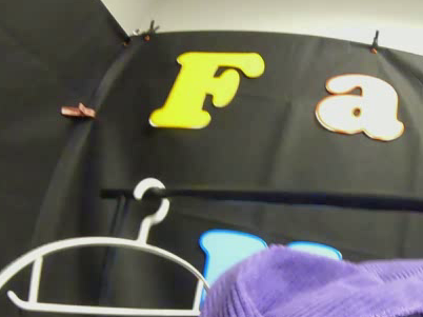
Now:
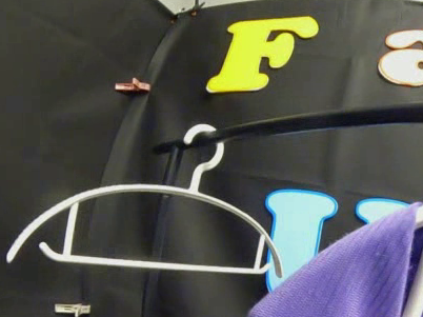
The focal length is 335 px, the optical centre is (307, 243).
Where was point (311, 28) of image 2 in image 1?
[258, 67]
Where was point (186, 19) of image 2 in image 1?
[139, 43]
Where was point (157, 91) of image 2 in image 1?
[101, 118]
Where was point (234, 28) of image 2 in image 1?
[183, 59]
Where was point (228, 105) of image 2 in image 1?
[169, 140]
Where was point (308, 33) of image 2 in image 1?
[254, 72]
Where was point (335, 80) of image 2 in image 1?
[273, 122]
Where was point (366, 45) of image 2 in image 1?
[308, 88]
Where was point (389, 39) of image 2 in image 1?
[330, 83]
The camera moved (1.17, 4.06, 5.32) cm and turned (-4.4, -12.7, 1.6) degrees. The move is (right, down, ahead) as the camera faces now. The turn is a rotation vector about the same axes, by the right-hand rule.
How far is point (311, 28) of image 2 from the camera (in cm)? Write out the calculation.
Match in image 1: (258, 67)
Lens distortion: too large to triangulate
Estimated depth ≈ 81.0 cm
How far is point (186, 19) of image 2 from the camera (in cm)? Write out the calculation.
Match in image 1: (139, 43)
Lens distortion: too large to triangulate
Estimated depth ≈ 98.5 cm
